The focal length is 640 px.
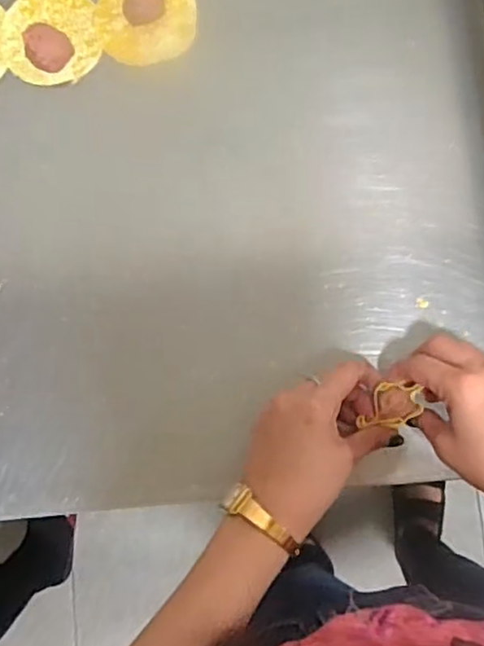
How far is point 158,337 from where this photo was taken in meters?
0.496

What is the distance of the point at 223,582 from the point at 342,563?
0.926 meters

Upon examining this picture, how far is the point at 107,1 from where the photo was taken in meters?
0.531

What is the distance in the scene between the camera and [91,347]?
501 millimetres

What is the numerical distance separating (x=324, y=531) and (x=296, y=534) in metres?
0.893

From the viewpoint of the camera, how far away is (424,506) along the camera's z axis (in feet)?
3.888

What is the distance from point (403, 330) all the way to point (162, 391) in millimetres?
189

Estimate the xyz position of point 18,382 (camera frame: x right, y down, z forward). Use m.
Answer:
(-0.170, 0.046, 0.501)

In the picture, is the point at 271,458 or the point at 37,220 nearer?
the point at 271,458

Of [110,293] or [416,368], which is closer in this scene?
[416,368]

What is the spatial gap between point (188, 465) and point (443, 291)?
233 millimetres

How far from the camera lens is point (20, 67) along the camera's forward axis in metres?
0.530

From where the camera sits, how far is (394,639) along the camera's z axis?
35.8cm

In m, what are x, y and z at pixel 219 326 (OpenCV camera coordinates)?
(-0.017, 0.003, 0.490)

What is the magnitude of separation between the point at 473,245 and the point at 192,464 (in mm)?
274

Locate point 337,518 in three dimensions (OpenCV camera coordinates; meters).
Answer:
(0.186, 0.379, 1.234)

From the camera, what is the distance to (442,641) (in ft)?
1.166

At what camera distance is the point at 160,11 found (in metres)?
0.521

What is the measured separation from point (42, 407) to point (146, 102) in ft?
0.829

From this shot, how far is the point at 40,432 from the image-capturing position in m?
0.495

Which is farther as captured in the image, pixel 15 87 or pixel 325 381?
pixel 15 87
